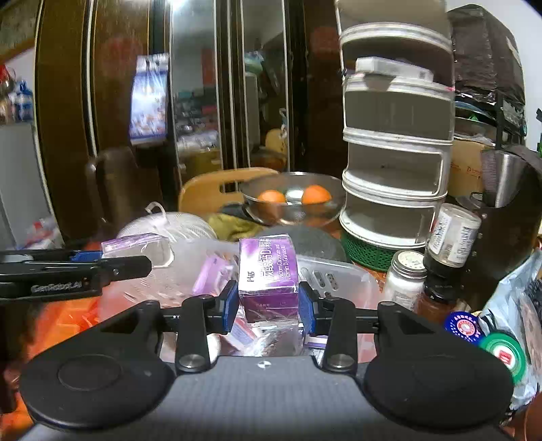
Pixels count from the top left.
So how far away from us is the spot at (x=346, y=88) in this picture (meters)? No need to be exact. 0.42 m from the camera.
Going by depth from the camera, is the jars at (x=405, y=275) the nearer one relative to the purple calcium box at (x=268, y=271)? no
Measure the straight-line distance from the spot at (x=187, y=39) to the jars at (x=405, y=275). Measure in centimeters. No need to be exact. Just about 116 cm.
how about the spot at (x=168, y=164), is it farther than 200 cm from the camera no
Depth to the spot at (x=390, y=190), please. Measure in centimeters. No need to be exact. Somewhere near 42 cm.
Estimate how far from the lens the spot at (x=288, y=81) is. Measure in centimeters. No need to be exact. 103 cm.
